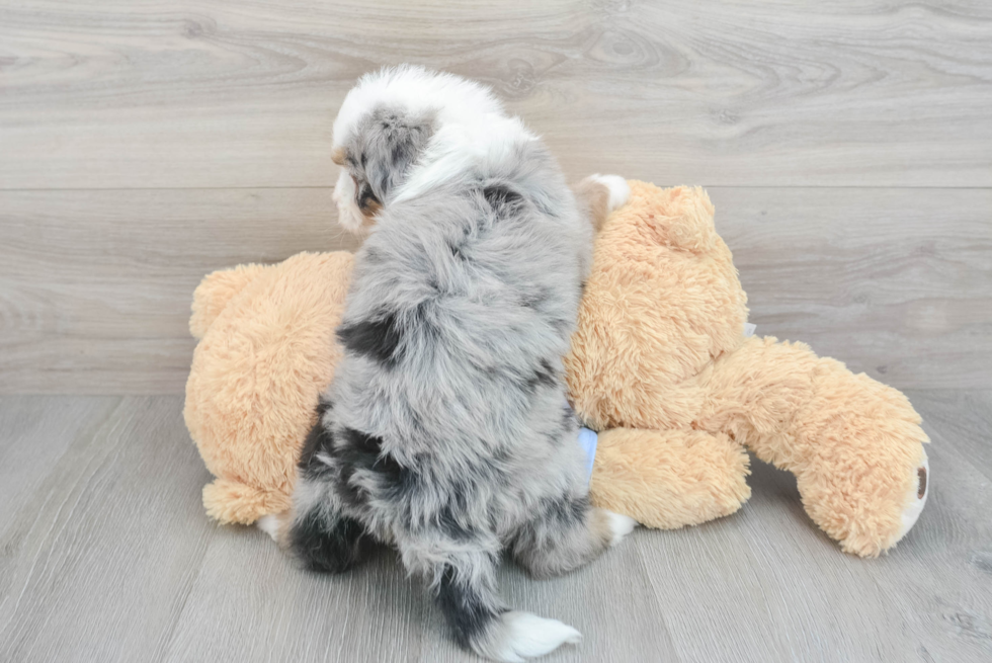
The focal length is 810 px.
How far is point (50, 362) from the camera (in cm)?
71.7
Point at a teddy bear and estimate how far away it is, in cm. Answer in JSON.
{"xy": [613, 379], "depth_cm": 53.3}
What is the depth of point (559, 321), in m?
0.483
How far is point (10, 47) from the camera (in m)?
0.616
